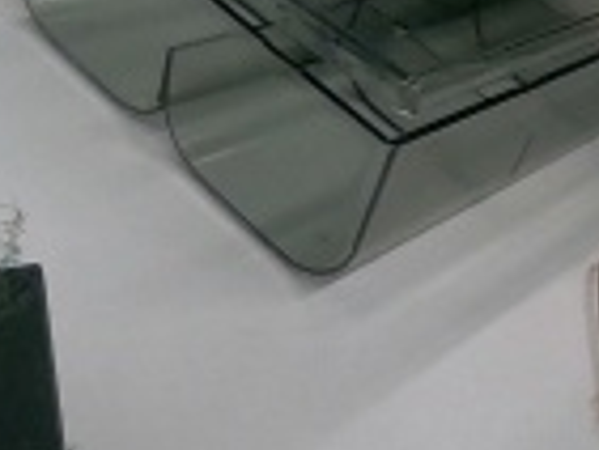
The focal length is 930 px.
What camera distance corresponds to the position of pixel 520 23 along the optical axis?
30.9cm

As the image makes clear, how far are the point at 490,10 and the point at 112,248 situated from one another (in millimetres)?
156

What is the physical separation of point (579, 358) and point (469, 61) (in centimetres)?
7.3

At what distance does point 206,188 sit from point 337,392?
6.2 cm

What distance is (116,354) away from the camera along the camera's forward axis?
7.09 inches

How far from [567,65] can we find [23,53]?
0.133 metres

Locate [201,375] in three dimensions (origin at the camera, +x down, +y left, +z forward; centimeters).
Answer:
(2.9, 1.8, 18.0)

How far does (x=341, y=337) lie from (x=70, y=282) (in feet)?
0.182

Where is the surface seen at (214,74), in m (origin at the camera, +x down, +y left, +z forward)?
(-0.032, 0.017, 0.200)

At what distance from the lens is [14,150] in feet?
0.702

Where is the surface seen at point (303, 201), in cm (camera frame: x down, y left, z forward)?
(-0.5, -0.2, 19.5)

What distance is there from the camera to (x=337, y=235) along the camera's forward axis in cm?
19.3

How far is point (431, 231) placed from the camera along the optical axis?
0.742 ft

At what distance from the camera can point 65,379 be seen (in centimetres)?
17.3

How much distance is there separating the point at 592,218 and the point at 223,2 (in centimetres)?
11.8

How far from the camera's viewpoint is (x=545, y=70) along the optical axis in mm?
200

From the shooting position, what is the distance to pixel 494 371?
0.197m

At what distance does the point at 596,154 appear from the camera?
0.269m
